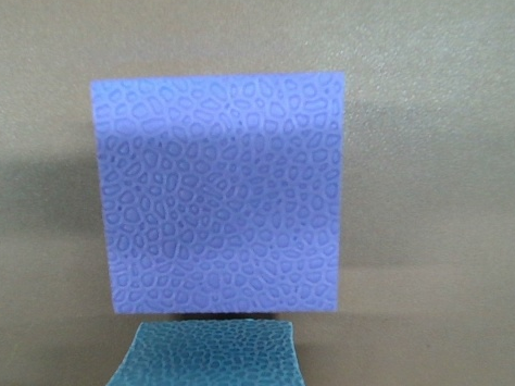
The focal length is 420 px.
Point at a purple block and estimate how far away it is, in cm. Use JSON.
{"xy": [220, 165], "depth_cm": 10.3}
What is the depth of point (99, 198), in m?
0.169
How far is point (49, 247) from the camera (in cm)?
17.5
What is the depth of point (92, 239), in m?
0.173
